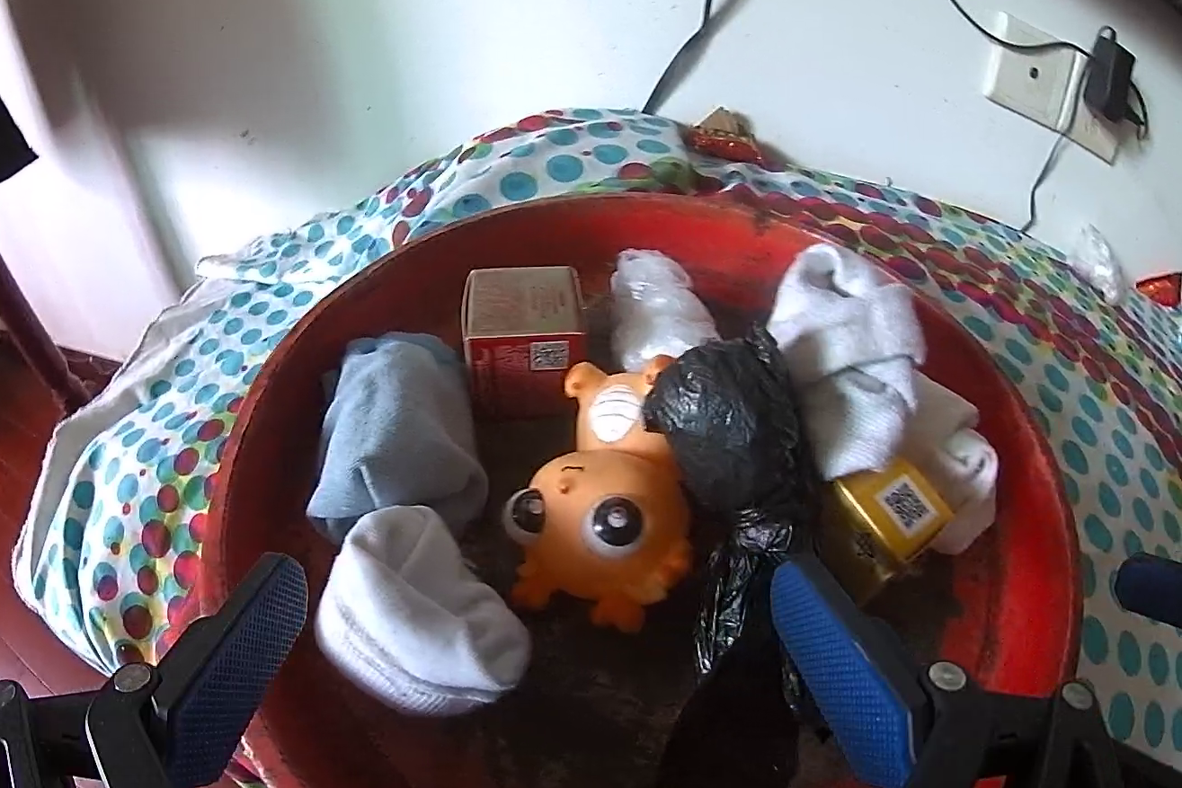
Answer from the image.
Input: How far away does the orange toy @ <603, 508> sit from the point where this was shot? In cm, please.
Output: 14.3 cm
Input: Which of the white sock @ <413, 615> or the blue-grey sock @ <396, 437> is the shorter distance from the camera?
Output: the white sock
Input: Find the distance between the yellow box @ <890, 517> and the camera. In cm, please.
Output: 13.2 cm
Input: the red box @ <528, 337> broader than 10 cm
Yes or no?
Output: no
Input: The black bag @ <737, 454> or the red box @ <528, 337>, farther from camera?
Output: the red box
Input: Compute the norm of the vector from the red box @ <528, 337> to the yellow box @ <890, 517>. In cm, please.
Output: 13.2 cm
